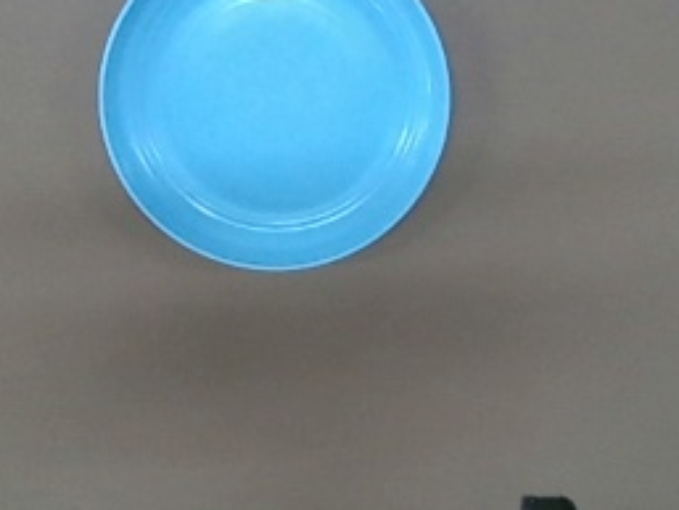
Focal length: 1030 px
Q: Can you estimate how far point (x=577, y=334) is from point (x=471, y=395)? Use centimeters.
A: 7.5
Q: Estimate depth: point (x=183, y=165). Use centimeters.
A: 59.7
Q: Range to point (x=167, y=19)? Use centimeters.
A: 57.0
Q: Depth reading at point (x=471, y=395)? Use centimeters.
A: 65.5
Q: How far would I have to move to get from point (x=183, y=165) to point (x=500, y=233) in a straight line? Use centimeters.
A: 19.4
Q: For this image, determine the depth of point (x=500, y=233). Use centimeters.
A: 62.5
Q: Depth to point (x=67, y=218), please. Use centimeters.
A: 61.3
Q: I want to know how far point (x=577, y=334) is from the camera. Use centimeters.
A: 64.6
